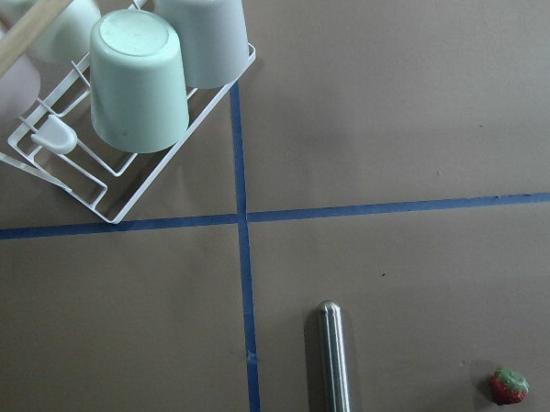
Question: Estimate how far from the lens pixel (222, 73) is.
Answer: 34.6 centimeters.

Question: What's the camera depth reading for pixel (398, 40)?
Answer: 46.3 centimeters.

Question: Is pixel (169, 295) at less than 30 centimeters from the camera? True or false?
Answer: False.

